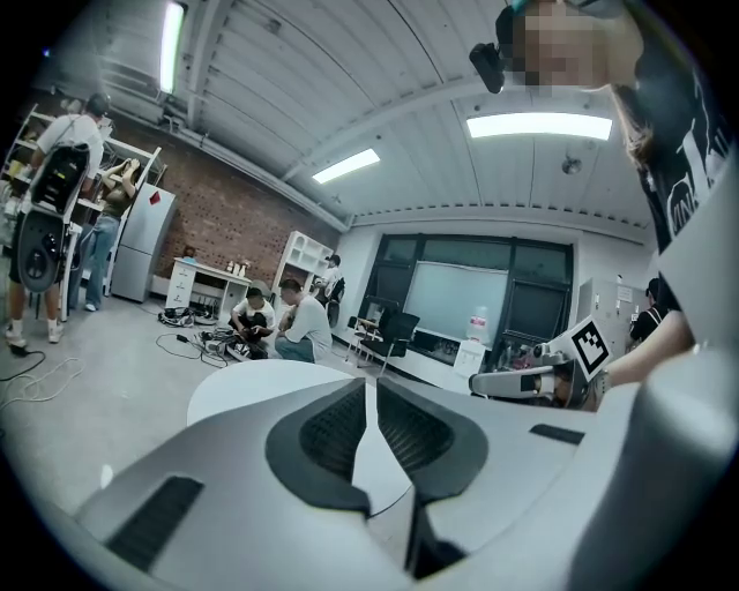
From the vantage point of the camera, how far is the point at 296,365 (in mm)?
524

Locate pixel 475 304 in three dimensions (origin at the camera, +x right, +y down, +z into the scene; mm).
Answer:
(1647, 164, 2448)

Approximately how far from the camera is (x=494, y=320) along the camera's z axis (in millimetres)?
2203

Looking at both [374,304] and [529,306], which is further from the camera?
[374,304]

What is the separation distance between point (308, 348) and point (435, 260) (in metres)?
2.603

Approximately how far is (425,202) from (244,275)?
3422mm

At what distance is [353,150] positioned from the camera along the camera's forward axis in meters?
1.976

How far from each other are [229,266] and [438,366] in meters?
3.818

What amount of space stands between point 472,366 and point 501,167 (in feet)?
7.785

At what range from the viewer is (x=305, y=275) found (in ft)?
11.913

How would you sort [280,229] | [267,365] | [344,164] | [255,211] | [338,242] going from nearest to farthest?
[267,365] → [344,164] → [255,211] → [280,229] → [338,242]

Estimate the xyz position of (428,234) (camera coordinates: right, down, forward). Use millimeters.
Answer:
(1177, -1151, 3205)

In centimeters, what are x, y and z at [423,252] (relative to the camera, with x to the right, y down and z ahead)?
(105.5, -80.5, 324.0)

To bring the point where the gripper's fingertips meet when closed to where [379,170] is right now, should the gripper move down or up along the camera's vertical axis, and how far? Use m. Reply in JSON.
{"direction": "up", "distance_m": 1.887}

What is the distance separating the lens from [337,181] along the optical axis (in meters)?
2.784

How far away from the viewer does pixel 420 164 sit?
192.5 cm

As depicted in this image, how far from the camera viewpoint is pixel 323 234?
3895 mm

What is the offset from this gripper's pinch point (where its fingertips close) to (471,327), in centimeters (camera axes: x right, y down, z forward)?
(125.8, 36.2, 183.0)

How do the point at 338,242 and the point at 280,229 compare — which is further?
the point at 338,242

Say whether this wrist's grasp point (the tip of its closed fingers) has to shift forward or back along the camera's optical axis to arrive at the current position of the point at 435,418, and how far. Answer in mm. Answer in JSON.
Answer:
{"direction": "back", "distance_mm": 47}

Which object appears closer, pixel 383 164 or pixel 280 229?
pixel 383 164

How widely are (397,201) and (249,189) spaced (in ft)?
8.886

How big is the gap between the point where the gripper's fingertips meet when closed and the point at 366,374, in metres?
2.359

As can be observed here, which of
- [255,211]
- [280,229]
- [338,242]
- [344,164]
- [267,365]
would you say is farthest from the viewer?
[338,242]

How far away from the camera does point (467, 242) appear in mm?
2741

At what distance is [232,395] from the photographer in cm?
28.9

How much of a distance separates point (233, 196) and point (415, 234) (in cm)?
348.4
